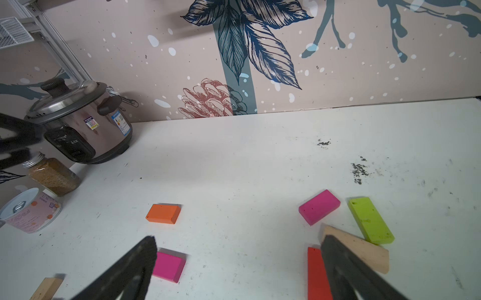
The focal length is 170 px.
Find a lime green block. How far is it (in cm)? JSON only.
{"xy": [370, 220], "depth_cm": 24.2}
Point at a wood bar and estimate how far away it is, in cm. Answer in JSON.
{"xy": [358, 248], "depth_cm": 22.1}
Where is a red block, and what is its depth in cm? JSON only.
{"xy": [316, 275], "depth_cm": 21.3}
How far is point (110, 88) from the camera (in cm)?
66.4
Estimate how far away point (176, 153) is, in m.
0.48
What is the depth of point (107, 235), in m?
0.34
